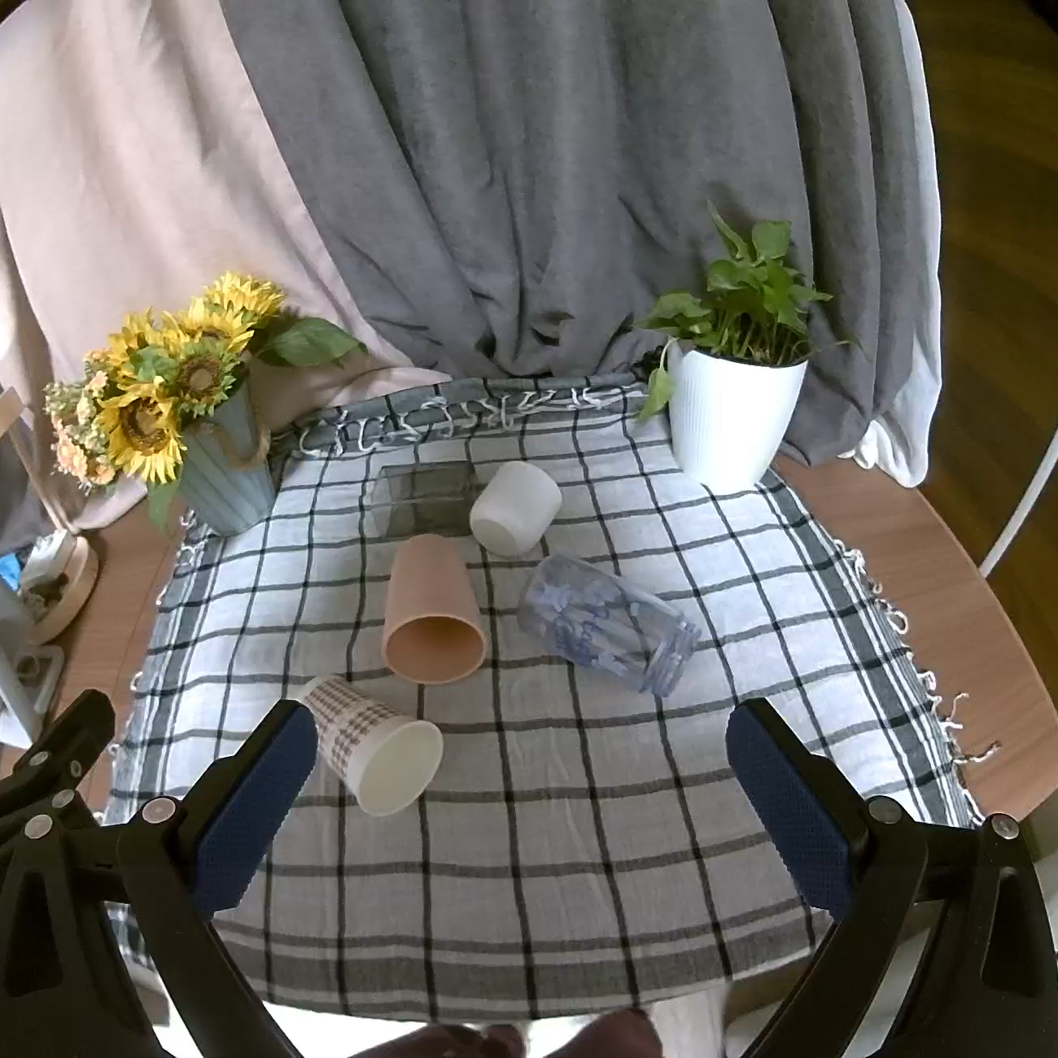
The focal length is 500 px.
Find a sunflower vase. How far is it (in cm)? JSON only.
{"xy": [221, 481], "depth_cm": 45.5}
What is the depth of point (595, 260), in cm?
43.6
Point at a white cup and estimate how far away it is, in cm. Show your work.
Pixel: (516, 507)
Edge pixels: (487, 550), (541, 469)
Size in pixels = √((541 − 487)² + (550 − 469)²) = 97 px
Real size ≈ 8.6 cm
Depth = focal length × real size ÷ size in pixels = 500 × 8.6 ÷ 97 = 44.3 cm
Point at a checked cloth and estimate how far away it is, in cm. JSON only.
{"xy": [514, 855], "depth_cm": 28.0}
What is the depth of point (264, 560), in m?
0.481
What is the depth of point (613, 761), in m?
0.318
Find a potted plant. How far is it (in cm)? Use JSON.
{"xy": [738, 424], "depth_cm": 42.3}
